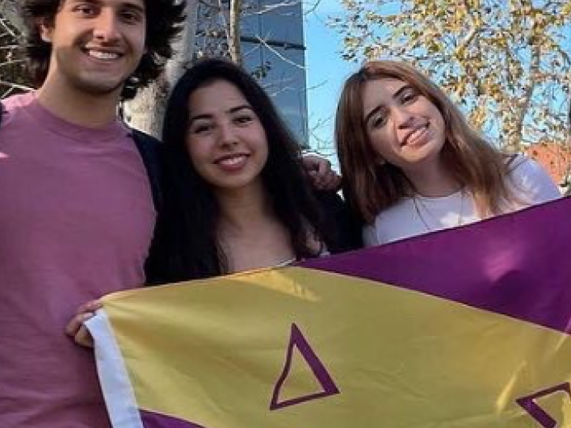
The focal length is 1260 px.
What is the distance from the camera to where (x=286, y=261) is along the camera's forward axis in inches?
141

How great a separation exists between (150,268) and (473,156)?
105 cm

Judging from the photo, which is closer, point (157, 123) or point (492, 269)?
point (492, 269)

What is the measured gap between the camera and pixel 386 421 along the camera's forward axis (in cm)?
337

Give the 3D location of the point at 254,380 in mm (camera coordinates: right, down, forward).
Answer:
(-80, 442, 3356)

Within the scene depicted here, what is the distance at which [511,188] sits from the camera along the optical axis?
3868mm

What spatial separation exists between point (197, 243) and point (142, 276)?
9.4 inches

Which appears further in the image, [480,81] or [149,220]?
[480,81]

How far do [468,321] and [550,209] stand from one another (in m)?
0.41

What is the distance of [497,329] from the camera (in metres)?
3.46

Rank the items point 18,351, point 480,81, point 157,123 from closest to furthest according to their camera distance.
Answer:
point 18,351 < point 157,123 < point 480,81

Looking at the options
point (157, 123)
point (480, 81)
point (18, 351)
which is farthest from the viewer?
point (480, 81)

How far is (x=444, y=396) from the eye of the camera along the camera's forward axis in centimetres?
340

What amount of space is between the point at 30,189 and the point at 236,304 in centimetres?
64

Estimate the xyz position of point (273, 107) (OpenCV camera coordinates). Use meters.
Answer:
(-0.03, -0.31, 3.69)

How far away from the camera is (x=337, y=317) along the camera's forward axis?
342 cm

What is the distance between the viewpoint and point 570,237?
139 inches

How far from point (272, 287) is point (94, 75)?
72 cm

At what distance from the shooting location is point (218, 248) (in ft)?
11.5

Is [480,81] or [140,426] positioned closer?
[140,426]

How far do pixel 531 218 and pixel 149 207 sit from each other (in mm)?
1090

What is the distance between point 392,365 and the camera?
341 centimetres

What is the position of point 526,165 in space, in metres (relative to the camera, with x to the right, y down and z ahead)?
(0.77, -0.15, 3.96)
